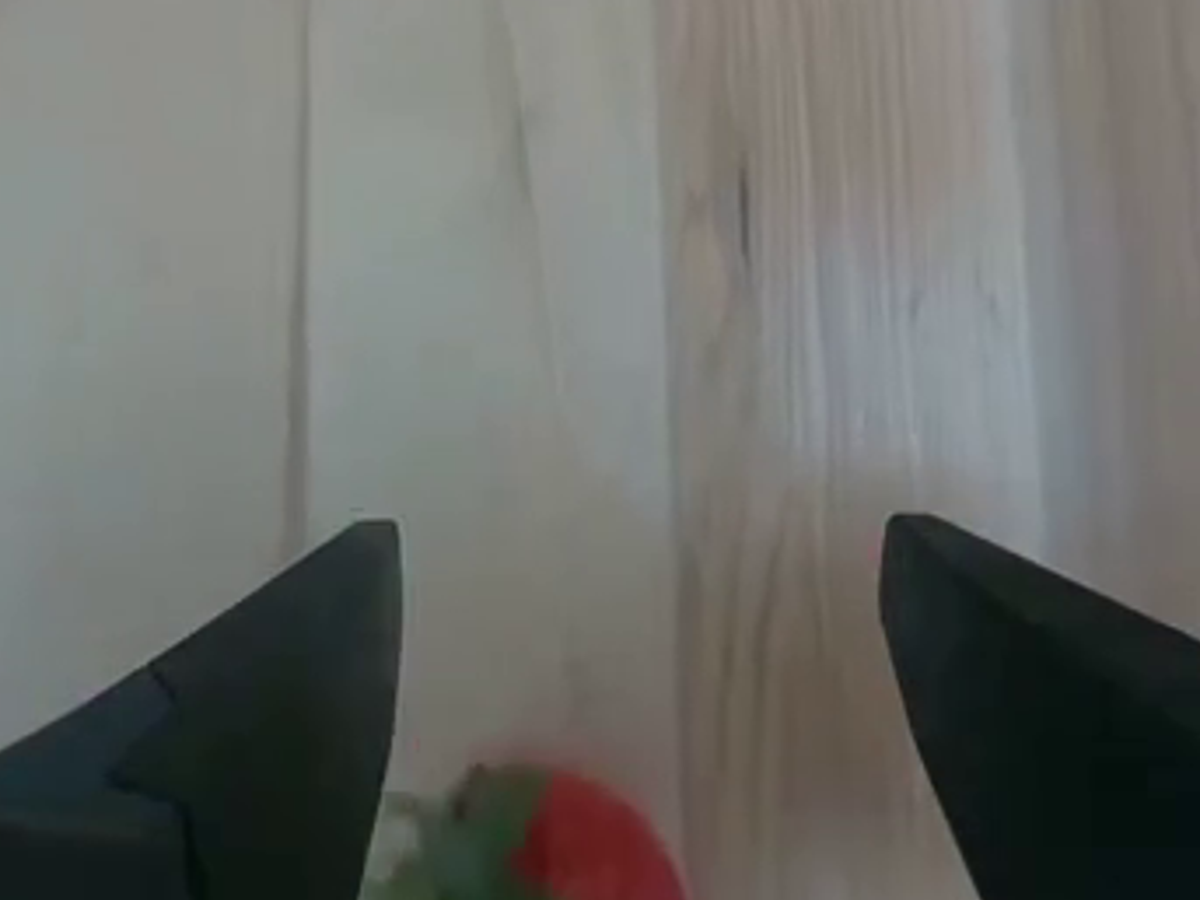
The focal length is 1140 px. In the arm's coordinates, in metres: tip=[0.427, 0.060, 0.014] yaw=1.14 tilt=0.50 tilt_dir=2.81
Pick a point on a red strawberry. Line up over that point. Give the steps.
Red strawberry: at (551, 884)
Where the gripper would land: (637, 550)
Offset right in the picture ≈ -0.011 m
Offset up in the picture ≈ -0.037 m
Picture right, in the arm's axes = (cos(yaw), sin(yaw)) = (cos(1.14), sin(1.14)) = (0.418, 0.909)
Picture up, in the arm's axes = (-sin(yaw), cos(yaw)) = (-0.909, 0.418)
Move = offset right × picture right + offset up × picture up = -0.011 × (0.418, 0.909) + (-0.037) × (-0.909, 0.418) = (0.029, -0.025) m
Goal = tip + move = (0.427, 0.060) + (0.029, -0.025) = (0.456, 0.035) m
Distance to move = √(0.029² + (-0.025)²) = 0.038 m
Lined up already (within 0.02 m)? 0.038 ≥ 0.02, so no
